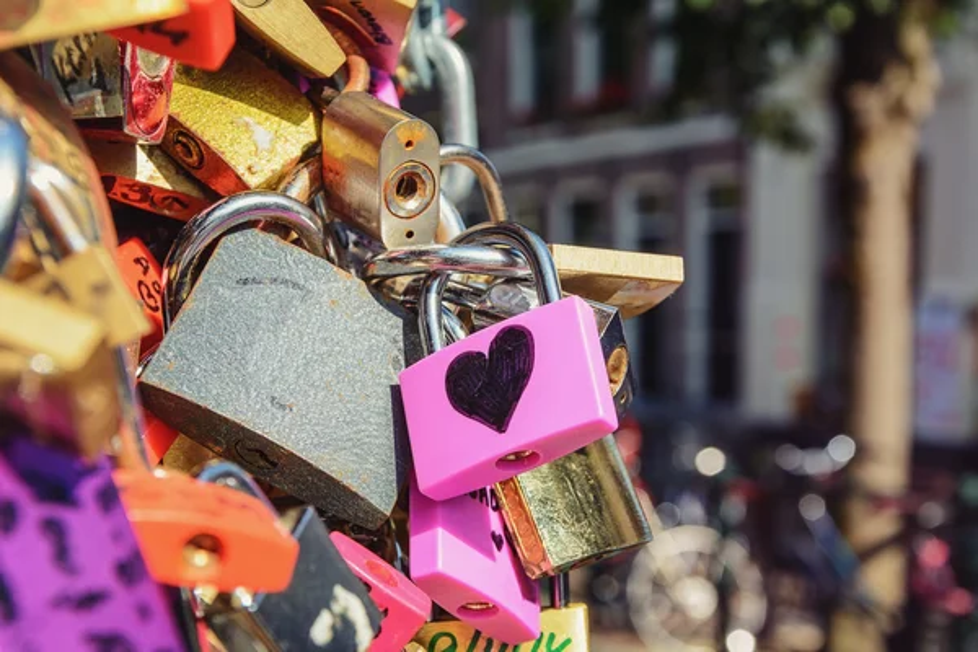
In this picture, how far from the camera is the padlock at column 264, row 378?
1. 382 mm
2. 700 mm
1

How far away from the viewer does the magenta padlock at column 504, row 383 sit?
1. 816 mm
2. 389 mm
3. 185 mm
2

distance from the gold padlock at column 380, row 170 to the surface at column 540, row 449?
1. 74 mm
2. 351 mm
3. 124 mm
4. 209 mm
1

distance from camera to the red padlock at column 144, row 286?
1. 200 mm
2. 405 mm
2

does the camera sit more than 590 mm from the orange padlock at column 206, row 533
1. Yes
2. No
2

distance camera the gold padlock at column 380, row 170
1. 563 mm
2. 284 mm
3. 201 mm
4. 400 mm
4

